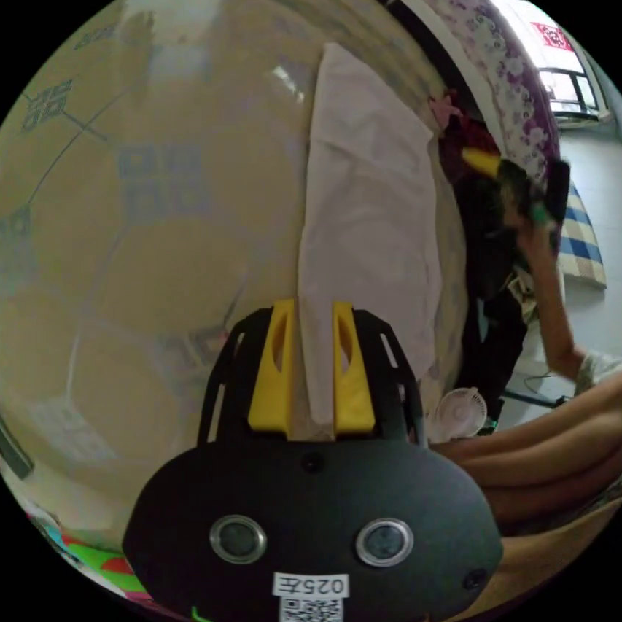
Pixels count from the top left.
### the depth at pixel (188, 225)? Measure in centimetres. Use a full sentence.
The image puts pixel (188, 225) at a depth of 13.5 centimeters.

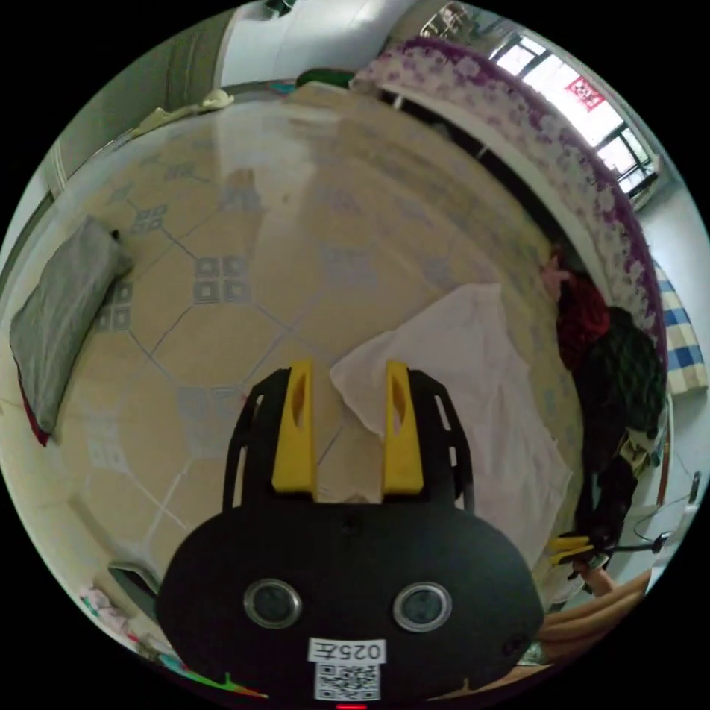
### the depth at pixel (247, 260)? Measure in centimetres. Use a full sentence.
The image puts pixel (247, 260) at a depth of 25.0 centimeters.

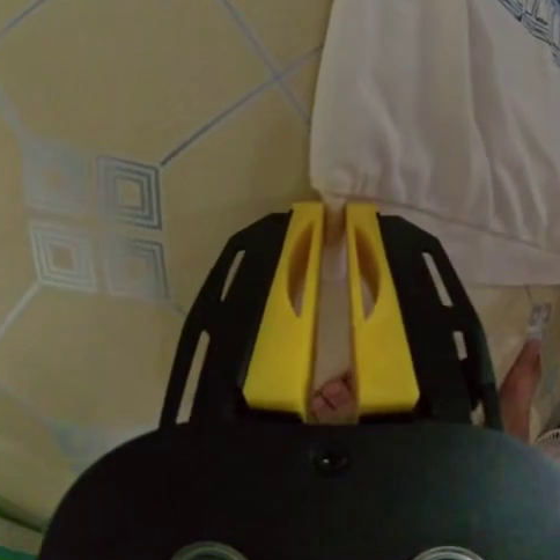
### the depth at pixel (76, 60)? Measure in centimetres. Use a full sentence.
The image puts pixel (76, 60) at a depth of 11.4 centimeters.

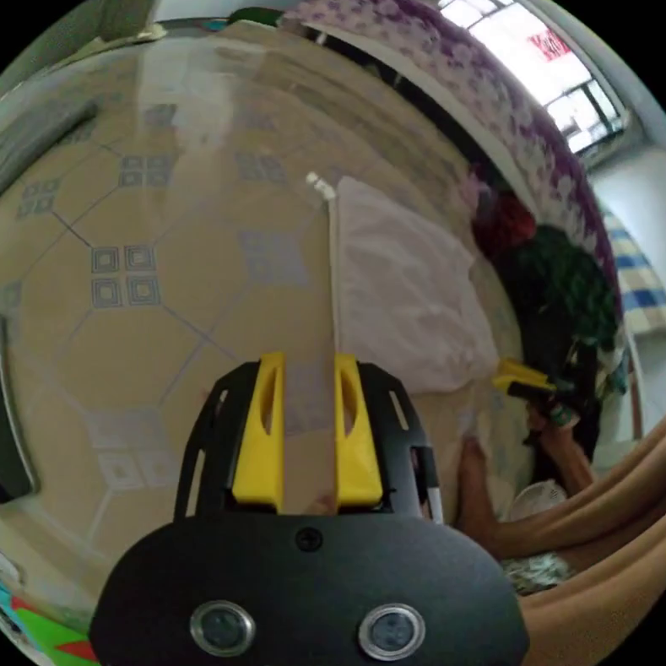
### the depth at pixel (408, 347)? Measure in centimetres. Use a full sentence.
The image puts pixel (408, 347) at a depth of 34.4 centimeters.

